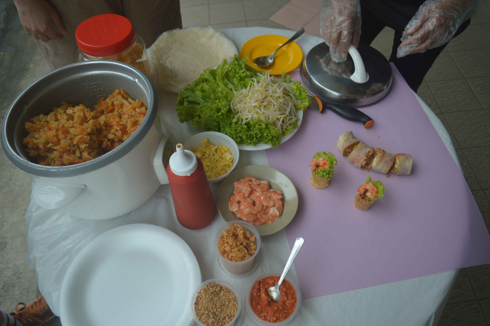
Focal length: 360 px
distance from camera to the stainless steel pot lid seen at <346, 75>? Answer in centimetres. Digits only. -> 97.9
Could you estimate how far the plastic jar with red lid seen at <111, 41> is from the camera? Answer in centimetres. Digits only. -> 76.4
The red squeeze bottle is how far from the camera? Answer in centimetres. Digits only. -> 66.3
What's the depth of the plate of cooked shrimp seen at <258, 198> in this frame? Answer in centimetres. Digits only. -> 77.6
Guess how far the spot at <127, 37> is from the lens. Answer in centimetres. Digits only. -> 77.4
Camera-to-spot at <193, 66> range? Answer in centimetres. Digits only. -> 102.9
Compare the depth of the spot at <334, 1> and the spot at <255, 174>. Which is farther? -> spot at <334, 1>
